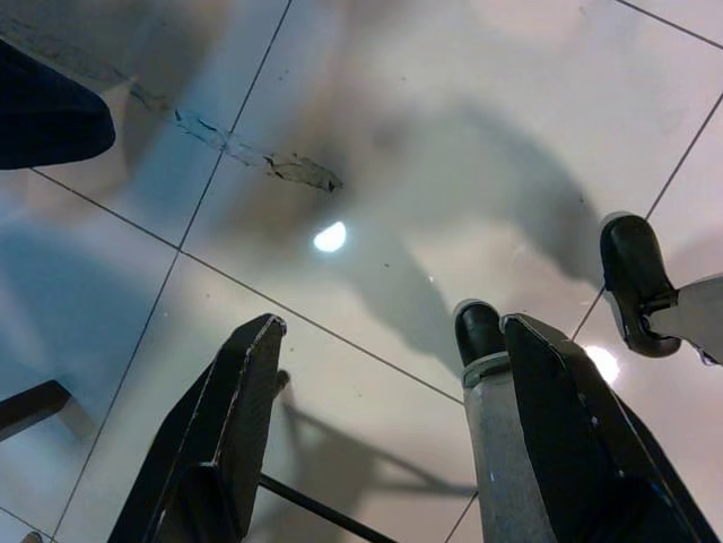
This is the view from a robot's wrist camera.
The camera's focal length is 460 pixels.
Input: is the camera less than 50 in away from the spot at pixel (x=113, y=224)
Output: Yes.
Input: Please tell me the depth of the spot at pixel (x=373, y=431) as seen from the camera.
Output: Roughly 26.6 in from the viewpoint.
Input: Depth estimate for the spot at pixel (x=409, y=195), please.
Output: The camera is 25.5 in from the spot at pixel (x=409, y=195).
